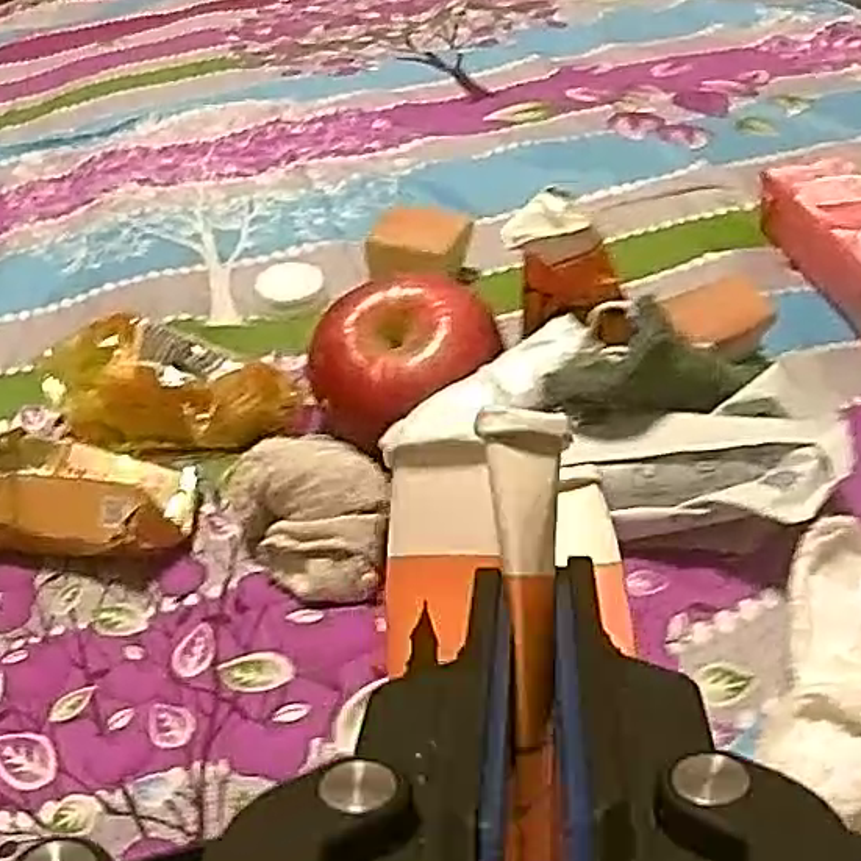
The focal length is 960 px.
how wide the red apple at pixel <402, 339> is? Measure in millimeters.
Approximately 74 mm.
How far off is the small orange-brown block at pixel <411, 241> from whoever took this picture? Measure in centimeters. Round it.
Depth: 47 cm.
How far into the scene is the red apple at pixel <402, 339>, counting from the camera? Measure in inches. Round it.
14 in, roughly.
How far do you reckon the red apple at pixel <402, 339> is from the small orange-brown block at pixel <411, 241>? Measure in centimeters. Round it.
Around 12 cm.
